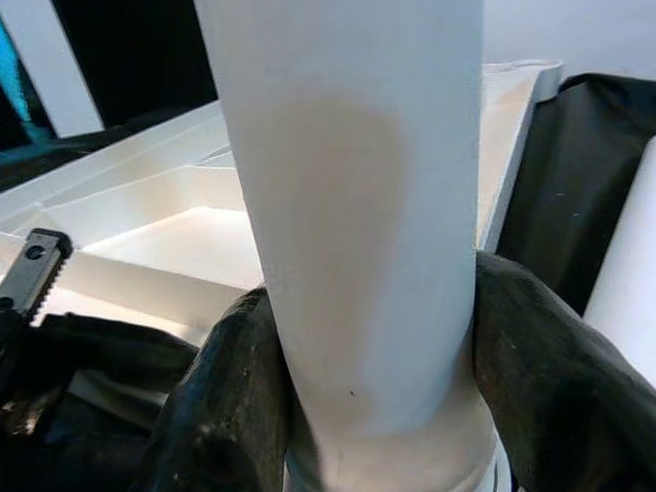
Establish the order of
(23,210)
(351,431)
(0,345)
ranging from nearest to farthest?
(351,431), (0,345), (23,210)

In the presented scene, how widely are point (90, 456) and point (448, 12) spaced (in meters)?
0.141

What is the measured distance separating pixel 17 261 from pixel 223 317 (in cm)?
9.3

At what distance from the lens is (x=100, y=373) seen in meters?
0.147

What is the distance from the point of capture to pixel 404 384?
0.225 ft

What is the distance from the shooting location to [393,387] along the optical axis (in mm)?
68

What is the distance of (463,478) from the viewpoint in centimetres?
8.2

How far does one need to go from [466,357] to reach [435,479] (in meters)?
0.025

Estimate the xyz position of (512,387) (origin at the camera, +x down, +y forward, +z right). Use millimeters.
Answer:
(21, 64, 28)

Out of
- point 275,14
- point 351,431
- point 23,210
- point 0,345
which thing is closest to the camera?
point 275,14

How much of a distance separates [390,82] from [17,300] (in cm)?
13.1

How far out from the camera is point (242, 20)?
0.053 m

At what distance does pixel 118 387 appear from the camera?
0.155 m

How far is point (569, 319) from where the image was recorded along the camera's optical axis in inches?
2.57

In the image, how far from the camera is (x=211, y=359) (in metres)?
0.066

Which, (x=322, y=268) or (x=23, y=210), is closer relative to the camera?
(x=322, y=268)

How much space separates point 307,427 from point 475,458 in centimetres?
3.3

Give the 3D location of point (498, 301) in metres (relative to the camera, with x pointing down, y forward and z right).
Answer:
(0.009, 0.070, 0.028)

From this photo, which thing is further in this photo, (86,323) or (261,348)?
(86,323)

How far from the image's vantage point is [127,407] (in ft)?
0.565

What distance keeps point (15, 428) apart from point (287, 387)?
11.5 cm

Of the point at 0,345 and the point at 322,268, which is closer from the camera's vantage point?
the point at 322,268

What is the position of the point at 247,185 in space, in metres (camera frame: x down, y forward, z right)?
(-0.009, 0.062, -0.012)
